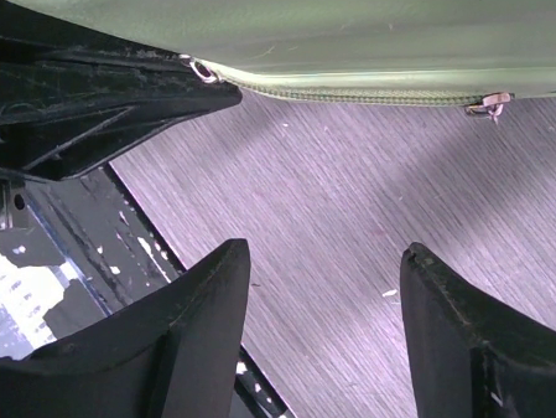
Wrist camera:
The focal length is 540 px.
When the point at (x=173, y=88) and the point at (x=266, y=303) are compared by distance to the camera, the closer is the point at (x=173, y=88).
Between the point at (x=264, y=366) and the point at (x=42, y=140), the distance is 20 cm.
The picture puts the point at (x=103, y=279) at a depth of 36 cm.
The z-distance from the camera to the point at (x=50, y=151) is 19 cm.
